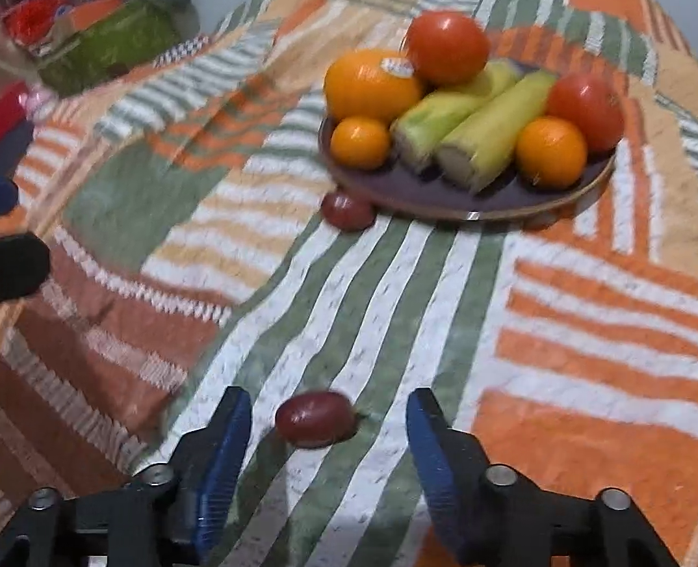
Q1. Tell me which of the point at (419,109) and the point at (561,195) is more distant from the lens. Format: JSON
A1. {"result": "point at (419,109)"}

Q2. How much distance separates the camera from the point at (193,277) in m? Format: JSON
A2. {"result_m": 0.198}

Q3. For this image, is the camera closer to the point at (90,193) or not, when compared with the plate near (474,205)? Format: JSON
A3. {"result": false}

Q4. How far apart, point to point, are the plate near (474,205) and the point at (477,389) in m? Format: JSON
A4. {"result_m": 0.099}

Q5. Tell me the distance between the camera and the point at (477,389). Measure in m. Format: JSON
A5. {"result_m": 0.140}

